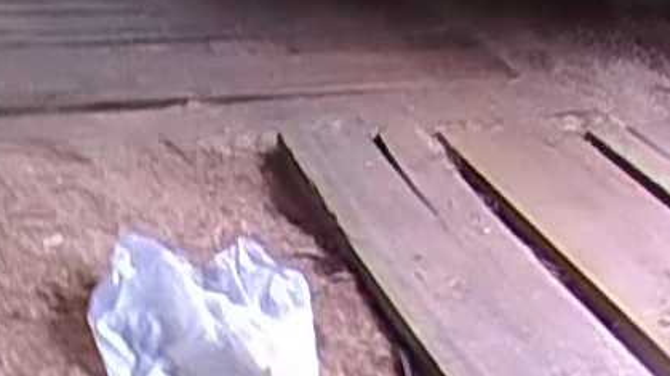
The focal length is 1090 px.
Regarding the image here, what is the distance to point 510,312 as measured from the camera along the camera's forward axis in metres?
1.008

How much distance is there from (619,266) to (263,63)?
735mm

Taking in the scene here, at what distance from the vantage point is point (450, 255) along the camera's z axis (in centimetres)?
110.8

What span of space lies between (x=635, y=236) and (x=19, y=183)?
67.1 centimetres

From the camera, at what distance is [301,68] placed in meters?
1.639

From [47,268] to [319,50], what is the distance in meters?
0.770

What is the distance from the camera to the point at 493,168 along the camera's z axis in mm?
1309

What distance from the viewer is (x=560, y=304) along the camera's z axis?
3.371ft

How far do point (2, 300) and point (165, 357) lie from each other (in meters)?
0.200

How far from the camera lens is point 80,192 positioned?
1215 millimetres

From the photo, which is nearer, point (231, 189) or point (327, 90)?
point (231, 189)

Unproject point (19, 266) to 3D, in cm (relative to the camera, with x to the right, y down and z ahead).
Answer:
(-30.7, 7.6, 106.4)

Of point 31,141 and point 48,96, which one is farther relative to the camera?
point 48,96

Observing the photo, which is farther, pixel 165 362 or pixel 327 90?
pixel 327 90

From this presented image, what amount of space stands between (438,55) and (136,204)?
730 millimetres

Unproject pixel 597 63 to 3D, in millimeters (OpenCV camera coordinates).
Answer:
(429, -204, 1794)

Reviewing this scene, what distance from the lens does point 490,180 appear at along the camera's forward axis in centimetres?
127.9

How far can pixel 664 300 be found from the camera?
41.70 inches

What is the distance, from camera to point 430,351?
932 millimetres

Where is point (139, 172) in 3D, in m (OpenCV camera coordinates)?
(-0.233, -0.019, 1.308)

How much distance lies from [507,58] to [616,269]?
0.745 m

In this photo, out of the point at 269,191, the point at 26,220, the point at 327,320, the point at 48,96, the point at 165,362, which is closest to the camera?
the point at 165,362

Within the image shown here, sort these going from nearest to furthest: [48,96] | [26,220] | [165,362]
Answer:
[165,362], [26,220], [48,96]
